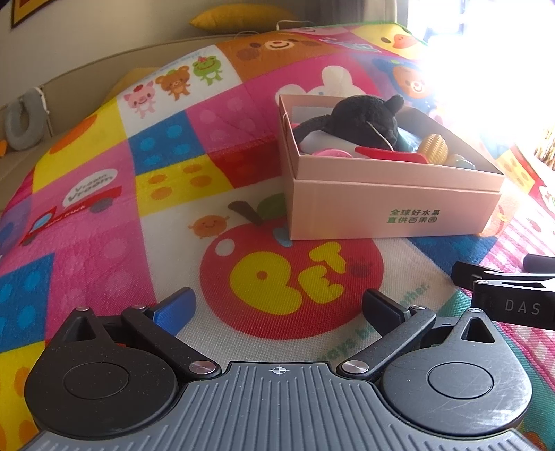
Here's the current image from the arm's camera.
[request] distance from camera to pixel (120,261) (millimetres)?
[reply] 176 millimetres
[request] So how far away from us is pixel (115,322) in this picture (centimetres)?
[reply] 8.2 centimetres
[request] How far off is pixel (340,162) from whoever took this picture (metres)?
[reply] 0.157 metres
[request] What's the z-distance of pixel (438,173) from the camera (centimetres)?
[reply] 16.1 centimetres
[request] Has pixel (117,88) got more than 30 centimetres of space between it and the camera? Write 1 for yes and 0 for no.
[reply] 1
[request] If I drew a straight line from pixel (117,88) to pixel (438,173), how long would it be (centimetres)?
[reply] 92.1 centimetres
